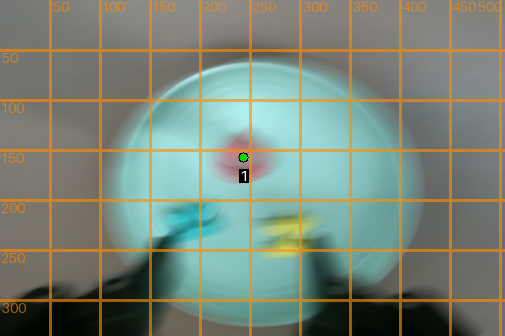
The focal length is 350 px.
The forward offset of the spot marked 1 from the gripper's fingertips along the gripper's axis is 8.6 centimeters.
